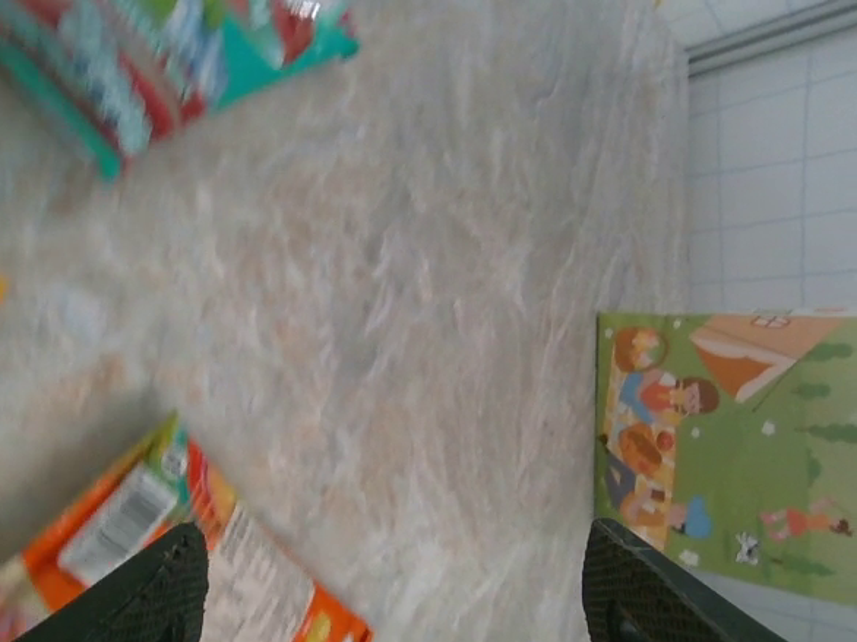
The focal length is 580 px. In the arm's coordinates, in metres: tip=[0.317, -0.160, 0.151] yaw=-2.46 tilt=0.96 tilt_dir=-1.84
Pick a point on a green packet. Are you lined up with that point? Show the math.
Green packet: pixel (123, 72)
Spot straight below the gripper: (68, 458)
Gap right in the picture ≈ 0.006 m
Gap up in the picture ≈ 0.124 m
Picture right, in the arm's axes = (cos(yaw), sin(yaw)) = (cos(-2.46), sin(-2.46)) = (-0.777, -0.630)
Picture up, in the arm's axes = (-sin(yaw), cos(yaw)) = (0.630, -0.777)
Move = gap right * picture right + gap up * picture up = 0.006 * (-0.777, -0.630) + 0.124 * (0.630, -0.777) = (0.073, -0.100) m
Goal = tip + move = (0.317, -0.160) + (0.073, -0.100) = (0.390, -0.260) m
Distance to move = sqrt(0.073^2 + (-0.100)^2) = 0.124 m
Lined up (within 0.02 m)? 0.124 >= 0.02, so no
